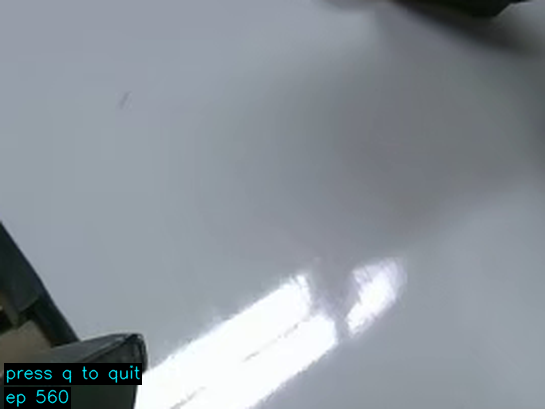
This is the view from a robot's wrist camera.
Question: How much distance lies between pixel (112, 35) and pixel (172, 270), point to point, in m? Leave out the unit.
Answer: 0.068

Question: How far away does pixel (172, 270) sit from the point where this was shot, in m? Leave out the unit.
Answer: 0.192

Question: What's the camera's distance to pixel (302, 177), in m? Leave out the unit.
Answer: 0.218

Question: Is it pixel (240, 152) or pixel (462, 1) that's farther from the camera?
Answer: pixel (462, 1)

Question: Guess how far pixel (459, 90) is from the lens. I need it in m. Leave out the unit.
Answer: 0.257

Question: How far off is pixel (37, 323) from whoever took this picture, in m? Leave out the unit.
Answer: 0.176

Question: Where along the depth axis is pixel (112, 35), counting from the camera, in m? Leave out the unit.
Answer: 0.219

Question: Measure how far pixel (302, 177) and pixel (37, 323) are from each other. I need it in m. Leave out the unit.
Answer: 0.079

